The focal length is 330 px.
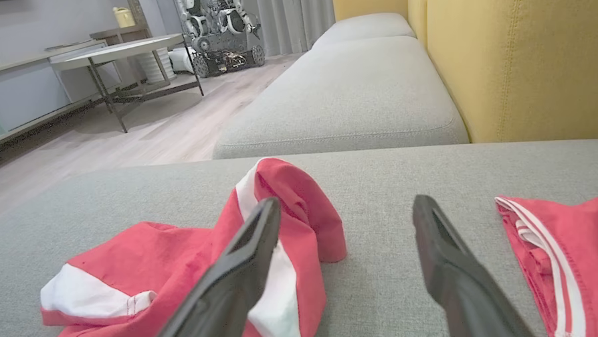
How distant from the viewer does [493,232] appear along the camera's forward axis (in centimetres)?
27.6

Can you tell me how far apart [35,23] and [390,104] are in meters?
2.98

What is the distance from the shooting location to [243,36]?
11.265ft

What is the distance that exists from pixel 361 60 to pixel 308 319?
1.02m

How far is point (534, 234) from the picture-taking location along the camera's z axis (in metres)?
0.24

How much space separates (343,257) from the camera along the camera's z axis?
0.945 ft

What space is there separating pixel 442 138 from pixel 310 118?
281 millimetres

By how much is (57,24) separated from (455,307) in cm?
349.0

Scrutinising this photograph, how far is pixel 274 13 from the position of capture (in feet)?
12.13

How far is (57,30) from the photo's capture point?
2.77 meters

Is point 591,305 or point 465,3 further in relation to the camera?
point 465,3

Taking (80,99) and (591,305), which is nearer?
(591,305)

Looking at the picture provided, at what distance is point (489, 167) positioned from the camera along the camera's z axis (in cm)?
37.2

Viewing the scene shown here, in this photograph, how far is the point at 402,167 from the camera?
0.41 metres

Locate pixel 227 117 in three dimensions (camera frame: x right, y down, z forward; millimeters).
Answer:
(-426, -307, 2087)

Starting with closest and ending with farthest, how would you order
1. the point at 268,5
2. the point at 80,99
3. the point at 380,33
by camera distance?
the point at 380,33
the point at 80,99
the point at 268,5

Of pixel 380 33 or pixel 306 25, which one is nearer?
pixel 380 33

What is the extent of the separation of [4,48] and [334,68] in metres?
2.51

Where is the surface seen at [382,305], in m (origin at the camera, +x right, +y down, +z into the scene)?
(0.063, 0.104, 0.241)

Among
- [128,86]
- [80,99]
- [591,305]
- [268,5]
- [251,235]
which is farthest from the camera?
[268,5]

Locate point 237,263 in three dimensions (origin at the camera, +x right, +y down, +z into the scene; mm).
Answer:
(-15, 24, 84)

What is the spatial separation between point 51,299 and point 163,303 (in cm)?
12.0

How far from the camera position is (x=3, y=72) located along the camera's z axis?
6.874 ft
